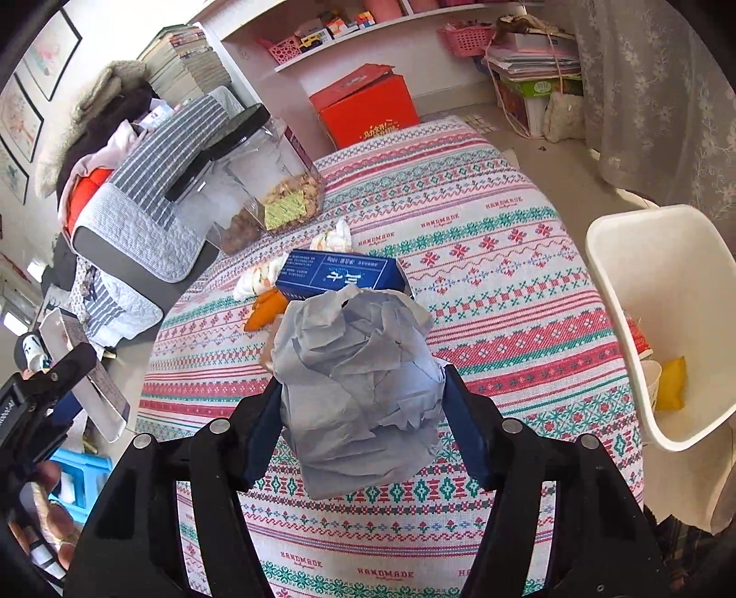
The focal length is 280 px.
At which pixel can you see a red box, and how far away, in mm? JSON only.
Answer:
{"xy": [368, 111], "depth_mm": 647}

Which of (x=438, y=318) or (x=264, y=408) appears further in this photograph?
(x=438, y=318)

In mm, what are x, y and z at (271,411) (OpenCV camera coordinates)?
(-33, 38, 88)

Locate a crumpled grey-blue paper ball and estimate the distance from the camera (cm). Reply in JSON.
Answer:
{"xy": [357, 391], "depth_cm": 9.2}

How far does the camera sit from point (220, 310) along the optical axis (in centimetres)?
34.5

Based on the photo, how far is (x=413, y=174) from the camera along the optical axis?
328 millimetres

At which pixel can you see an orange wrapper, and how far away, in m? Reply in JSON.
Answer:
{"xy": [265, 308], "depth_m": 0.283}

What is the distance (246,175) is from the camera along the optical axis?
0.292 metres

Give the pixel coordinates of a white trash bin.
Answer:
(663, 322)

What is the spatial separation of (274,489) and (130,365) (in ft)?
4.188

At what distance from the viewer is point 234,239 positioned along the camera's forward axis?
383 mm

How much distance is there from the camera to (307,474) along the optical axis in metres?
0.091

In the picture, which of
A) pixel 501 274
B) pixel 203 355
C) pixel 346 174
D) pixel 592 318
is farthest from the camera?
pixel 346 174

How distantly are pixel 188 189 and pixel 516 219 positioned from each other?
1.274ft

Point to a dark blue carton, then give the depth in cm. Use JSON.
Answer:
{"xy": [338, 275], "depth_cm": 21.0}

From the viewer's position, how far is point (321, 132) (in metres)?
0.889

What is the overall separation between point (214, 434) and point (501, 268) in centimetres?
22.5

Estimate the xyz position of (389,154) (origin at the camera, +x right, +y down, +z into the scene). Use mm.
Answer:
(31, -211, 371)

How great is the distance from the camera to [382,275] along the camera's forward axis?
0.194 m

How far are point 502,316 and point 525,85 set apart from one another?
0.750 m

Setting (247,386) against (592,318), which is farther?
(247,386)

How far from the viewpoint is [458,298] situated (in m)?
0.222
